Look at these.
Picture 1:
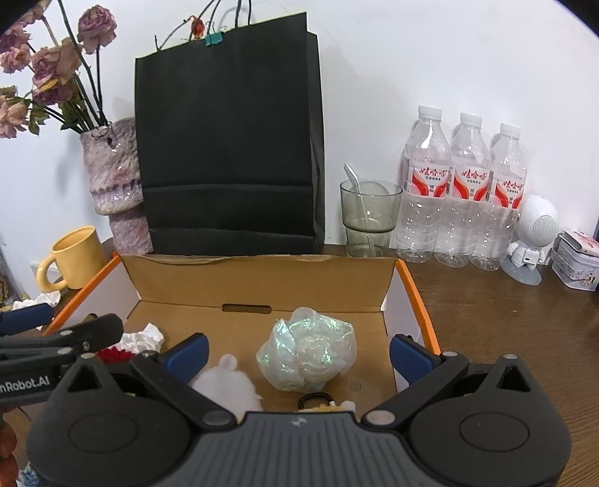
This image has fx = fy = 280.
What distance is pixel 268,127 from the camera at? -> 27.2 cm
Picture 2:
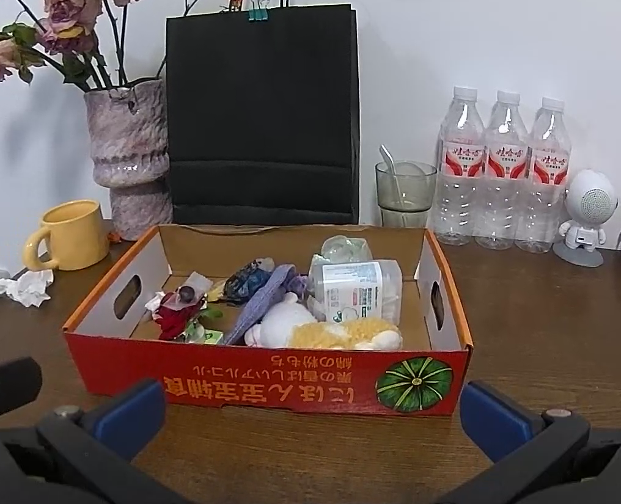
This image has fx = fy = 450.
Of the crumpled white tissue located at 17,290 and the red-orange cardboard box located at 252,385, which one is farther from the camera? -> the crumpled white tissue
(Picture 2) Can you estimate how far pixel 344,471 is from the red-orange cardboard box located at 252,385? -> 9.6 cm
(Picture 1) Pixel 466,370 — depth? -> 7.6 cm
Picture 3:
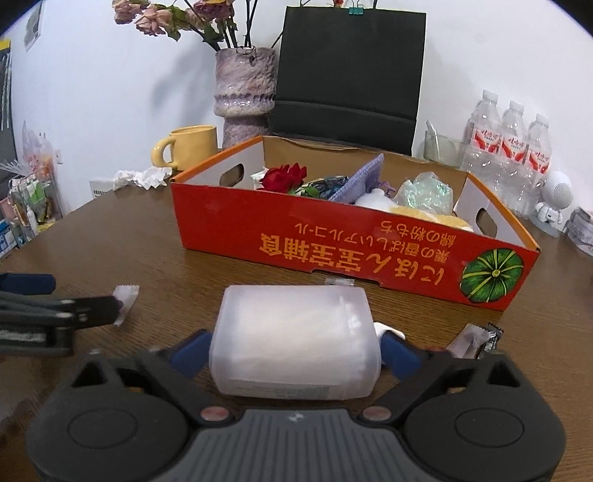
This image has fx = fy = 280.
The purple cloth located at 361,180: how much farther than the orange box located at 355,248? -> 4.5 cm
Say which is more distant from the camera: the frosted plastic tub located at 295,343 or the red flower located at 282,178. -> the red flower
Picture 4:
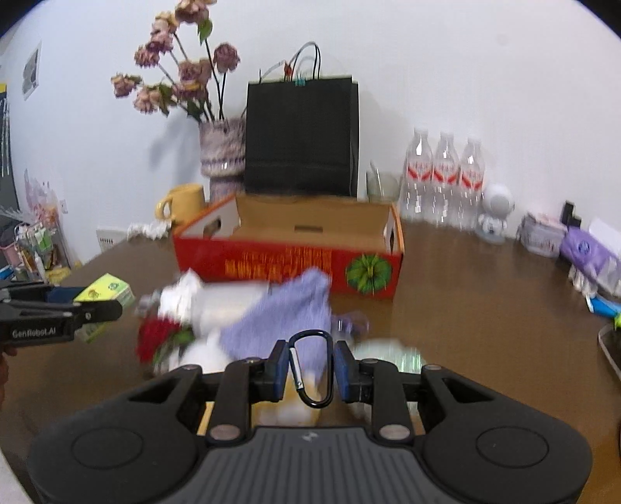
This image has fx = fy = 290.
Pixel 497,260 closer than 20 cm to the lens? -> no
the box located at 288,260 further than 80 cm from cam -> no
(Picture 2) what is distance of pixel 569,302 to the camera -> 48.9 cm
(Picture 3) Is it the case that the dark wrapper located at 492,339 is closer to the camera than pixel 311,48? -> yes
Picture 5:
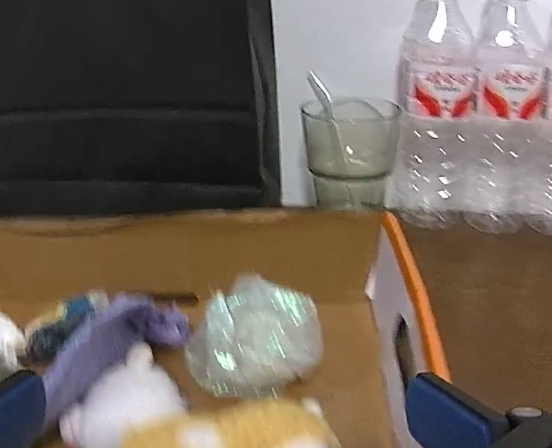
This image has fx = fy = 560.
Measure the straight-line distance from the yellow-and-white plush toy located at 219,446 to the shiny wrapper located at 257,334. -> 7.7 cm
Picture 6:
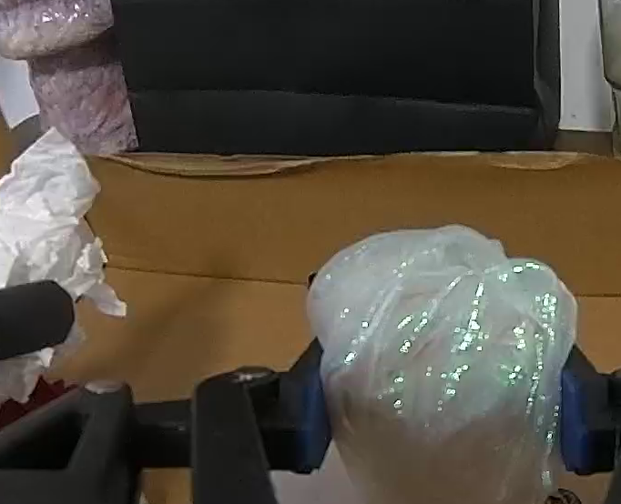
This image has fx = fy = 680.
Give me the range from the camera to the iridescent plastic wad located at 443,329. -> 11.8 cm
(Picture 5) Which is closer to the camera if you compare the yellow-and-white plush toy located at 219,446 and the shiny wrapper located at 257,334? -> the yellow-and-white plush toy
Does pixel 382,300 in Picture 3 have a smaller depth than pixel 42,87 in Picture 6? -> yes
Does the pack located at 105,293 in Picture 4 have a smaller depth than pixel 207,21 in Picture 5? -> yes
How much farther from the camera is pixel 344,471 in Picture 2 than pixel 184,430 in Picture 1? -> 24.8 cm
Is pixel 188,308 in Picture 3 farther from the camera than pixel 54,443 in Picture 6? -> yes
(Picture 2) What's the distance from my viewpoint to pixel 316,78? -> 51.4 cm
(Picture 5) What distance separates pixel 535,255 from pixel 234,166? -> 26.9 cm
